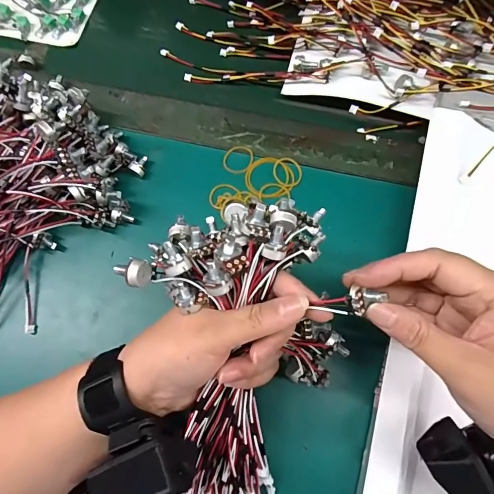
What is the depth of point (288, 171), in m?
0.367
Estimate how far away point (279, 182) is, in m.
0.368
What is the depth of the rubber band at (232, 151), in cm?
37.6
